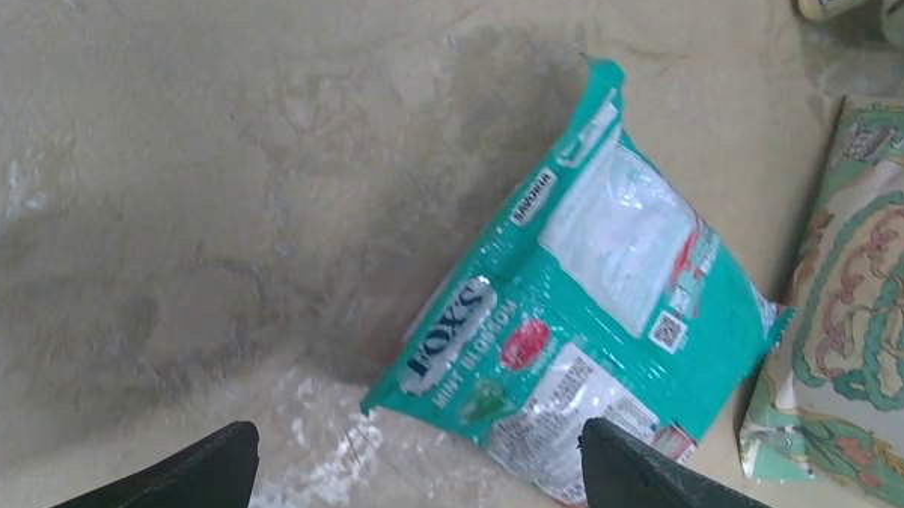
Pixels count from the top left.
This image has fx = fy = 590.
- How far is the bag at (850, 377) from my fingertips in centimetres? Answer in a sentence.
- That's about 19.8 cm.
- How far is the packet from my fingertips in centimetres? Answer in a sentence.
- That's about 8.1 cm.
